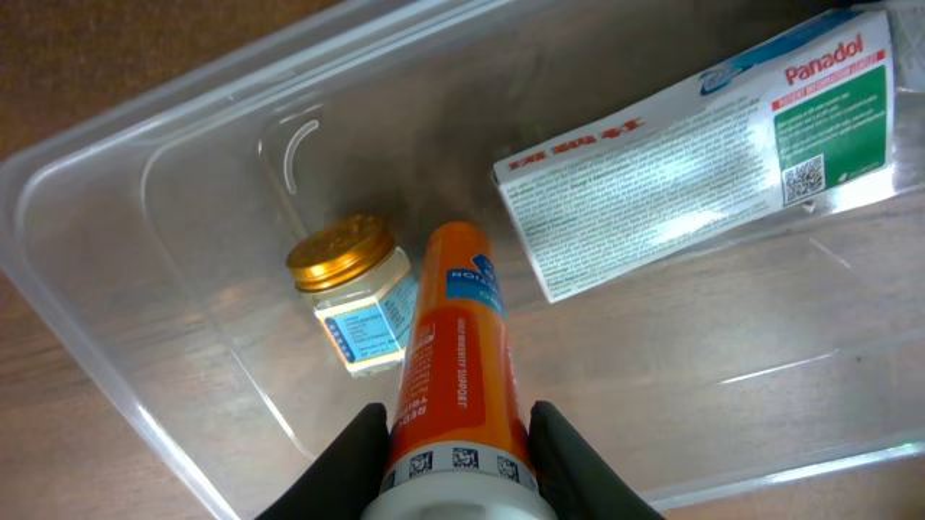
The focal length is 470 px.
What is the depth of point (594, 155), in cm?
14.8
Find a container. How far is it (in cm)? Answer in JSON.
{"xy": [727, 367], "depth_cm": 22.4}
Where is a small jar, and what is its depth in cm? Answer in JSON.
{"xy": [349, 266], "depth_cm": 15.9}
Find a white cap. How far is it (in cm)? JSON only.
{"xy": [454, 496], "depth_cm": 6.7}
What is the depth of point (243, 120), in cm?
18.0
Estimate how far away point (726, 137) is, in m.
0.14
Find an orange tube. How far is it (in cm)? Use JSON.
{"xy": [457, 428], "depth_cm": 8.1}
